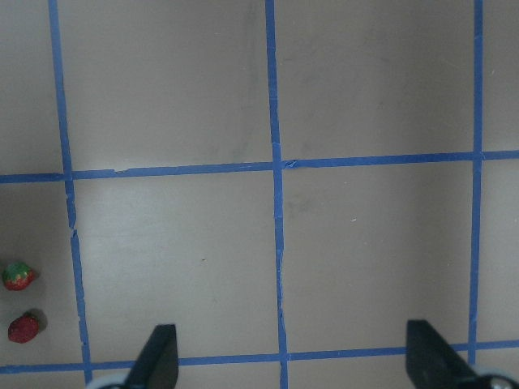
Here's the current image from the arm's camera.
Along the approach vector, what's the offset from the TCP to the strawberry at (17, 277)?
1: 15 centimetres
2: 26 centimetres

2

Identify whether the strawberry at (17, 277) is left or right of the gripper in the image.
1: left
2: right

1

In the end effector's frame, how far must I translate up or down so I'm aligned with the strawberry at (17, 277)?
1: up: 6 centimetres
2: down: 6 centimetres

2

